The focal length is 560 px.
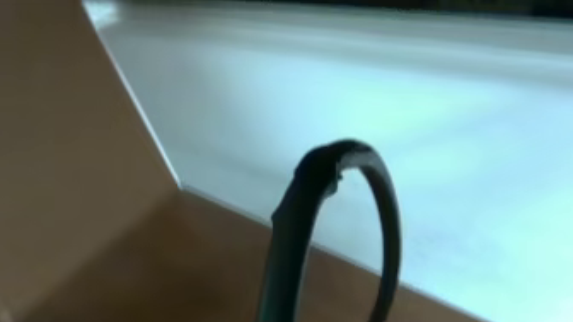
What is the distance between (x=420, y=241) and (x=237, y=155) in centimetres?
34.2

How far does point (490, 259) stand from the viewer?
63.3 centimetres

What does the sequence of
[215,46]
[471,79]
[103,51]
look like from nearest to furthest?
[471,79] < [215,46] < [103,51]

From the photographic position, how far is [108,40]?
98.1 cm

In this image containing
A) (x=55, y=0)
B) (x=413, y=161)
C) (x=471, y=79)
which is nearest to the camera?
(x=471, y=79)

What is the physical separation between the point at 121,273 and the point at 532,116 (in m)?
0.751

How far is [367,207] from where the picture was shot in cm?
74.4

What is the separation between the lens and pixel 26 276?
3.139ft

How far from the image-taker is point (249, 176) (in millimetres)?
928

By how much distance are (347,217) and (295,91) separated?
20.3 centimetres

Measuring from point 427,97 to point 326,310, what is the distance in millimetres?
372

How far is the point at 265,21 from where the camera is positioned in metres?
0.698

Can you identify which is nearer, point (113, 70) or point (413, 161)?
point (413, 161)

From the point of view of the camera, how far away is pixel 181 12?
0.817m

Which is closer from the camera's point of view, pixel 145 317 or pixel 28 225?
pixel 145 317

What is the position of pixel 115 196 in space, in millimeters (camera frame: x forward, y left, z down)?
(1056, 330, 69)

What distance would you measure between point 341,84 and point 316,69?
1.50 inches

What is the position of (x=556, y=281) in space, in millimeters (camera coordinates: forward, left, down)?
(581, -285, 128)

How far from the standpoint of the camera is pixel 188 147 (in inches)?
40.45

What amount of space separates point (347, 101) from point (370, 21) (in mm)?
93

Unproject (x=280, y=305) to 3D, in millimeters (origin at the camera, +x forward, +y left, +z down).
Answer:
(82, 1, 22)

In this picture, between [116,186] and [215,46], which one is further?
[116,186]

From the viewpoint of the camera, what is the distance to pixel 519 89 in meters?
0.485
